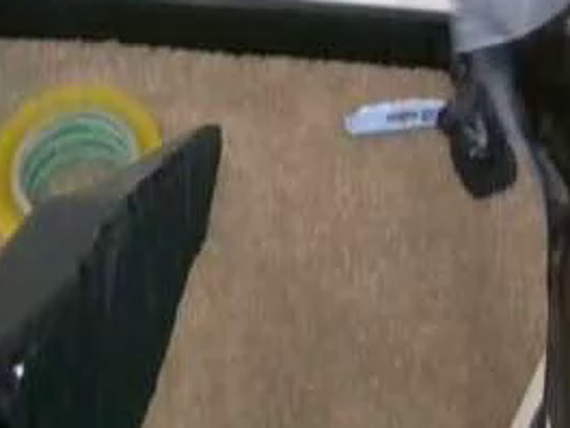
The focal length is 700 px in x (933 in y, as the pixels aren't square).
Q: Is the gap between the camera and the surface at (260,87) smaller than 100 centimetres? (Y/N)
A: Y
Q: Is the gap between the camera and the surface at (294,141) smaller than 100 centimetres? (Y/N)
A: Y
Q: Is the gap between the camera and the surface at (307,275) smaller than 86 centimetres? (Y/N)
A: Y
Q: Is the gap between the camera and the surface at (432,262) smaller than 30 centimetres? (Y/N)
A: N
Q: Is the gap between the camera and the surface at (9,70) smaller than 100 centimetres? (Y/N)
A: Y
